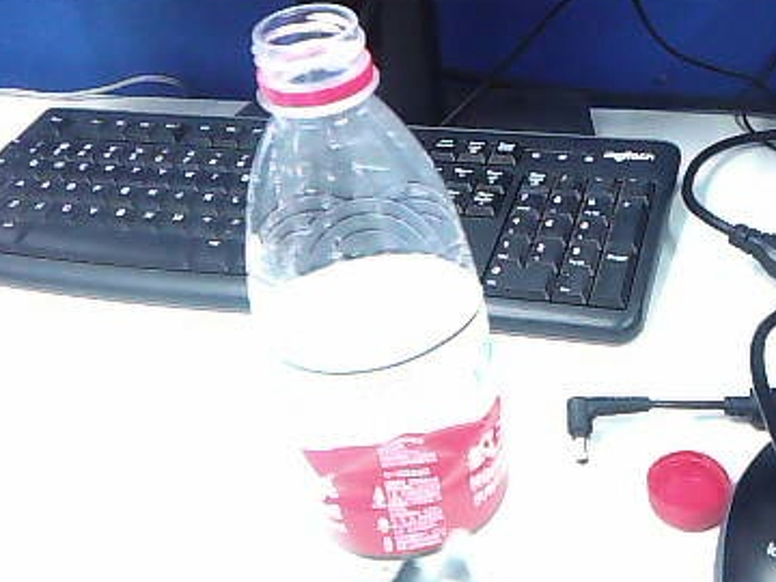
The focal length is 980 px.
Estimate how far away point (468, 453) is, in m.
0.332
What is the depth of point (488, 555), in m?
0.385
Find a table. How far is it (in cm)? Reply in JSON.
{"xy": [104, 410], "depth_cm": 47.7}
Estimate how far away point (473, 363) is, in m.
0.315
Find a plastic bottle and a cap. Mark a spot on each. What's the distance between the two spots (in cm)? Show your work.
Plastic bottle: at (378, 324), depth ≈ 29.1 cm
Cap: at (688, 490), depth ≈ 39.3 cm
Offset in the image plane ≈ 13.6 cm
Depth offset = 39.3 − 29.1 = 10.2 cm
Straight-line distance = √(offset in the image plane² + depth offset²) = √(13.6² + 10.2²) = 17.0 cm
